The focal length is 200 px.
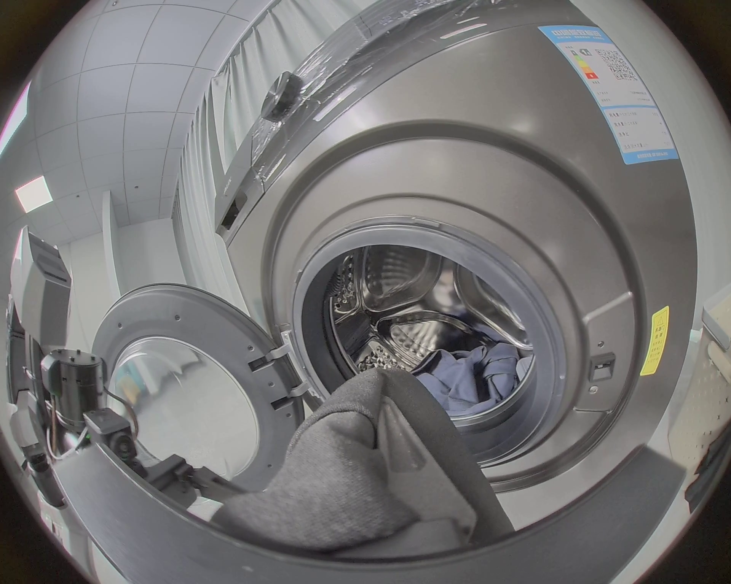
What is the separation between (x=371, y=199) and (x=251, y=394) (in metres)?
0.327

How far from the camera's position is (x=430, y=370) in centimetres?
39.3

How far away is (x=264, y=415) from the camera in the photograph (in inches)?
10.75

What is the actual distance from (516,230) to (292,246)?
0.228 meters

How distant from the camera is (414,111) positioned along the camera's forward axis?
10.4 cm

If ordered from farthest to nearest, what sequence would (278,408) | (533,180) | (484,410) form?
1. (278,408)
2. (484,410)
3. (533,180)

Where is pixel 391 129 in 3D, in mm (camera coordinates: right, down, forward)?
(18, -118, 118)

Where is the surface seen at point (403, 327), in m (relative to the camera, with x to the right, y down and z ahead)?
(0.103, 0.099, 0.536)

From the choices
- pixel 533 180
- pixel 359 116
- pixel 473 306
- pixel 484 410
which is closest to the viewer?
pixel 533 180

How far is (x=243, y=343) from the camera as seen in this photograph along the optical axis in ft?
0.878

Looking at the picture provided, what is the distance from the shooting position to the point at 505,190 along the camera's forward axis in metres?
0.100

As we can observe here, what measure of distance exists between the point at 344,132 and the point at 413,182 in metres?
0.072

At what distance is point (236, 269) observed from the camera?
13.10 inches

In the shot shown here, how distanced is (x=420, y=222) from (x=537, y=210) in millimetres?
78

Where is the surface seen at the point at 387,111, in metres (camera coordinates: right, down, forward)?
(0.016, -0.131, 0.112)

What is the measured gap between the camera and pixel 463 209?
0.398 feet

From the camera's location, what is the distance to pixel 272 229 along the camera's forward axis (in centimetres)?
23.1

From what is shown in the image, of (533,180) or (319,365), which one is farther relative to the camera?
(319,365)

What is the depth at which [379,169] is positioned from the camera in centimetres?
14.2

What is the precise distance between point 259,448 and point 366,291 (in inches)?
17.53

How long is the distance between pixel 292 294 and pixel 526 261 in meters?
0.249

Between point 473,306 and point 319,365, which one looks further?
point 473,306

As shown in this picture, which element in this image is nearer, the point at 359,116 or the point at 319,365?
the point at 359,116
